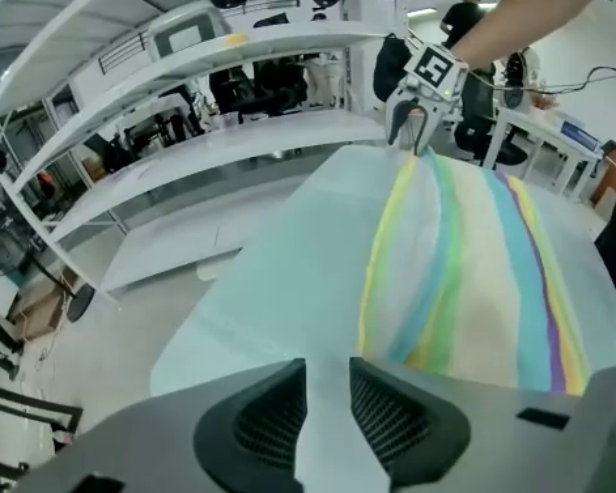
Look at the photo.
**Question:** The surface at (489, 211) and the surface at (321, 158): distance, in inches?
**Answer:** 55.2 in or so.

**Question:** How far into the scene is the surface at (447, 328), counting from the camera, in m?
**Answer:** Roughly 0.135 m.

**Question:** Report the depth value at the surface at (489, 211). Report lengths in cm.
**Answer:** It's about 22.3 cm away.

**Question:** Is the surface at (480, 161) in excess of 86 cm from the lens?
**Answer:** Yep.

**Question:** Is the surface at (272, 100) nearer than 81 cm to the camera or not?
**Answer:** Nope.

